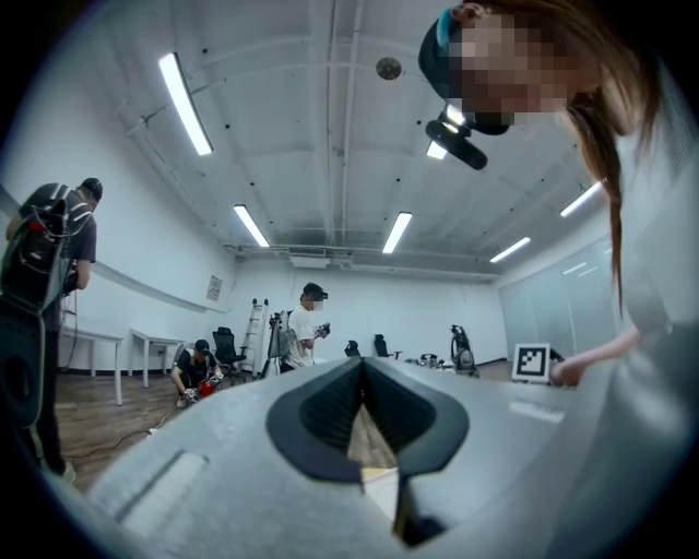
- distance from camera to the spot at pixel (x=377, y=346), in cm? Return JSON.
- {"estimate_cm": 344.1}
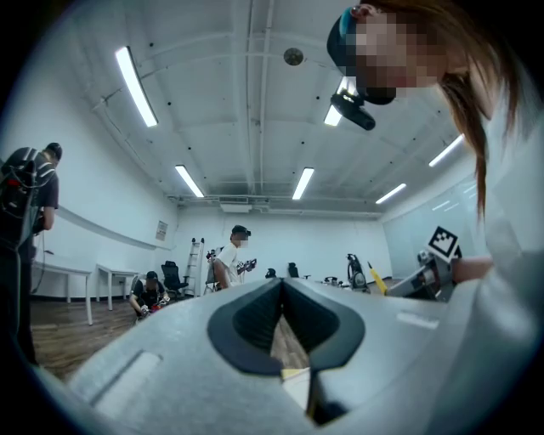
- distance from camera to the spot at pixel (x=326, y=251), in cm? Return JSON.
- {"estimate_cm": 388.8}
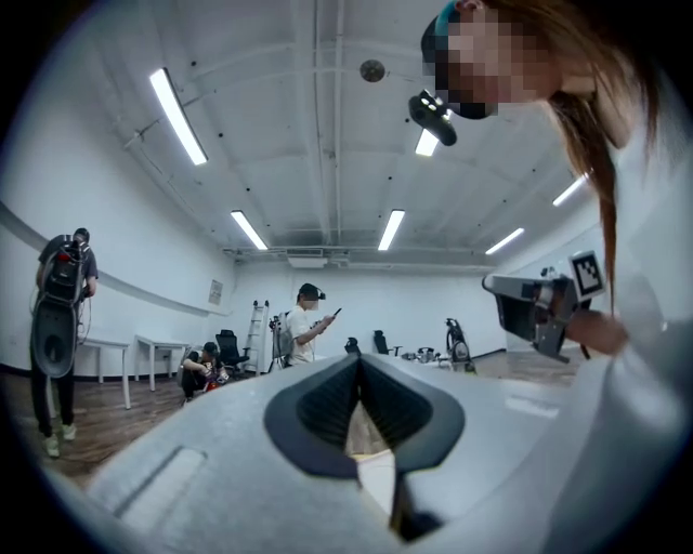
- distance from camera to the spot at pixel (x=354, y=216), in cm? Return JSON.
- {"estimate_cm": 341.5}
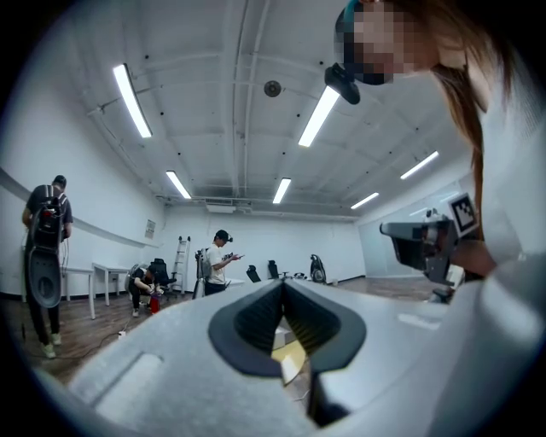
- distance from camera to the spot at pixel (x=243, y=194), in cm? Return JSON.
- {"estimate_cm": 414.7}
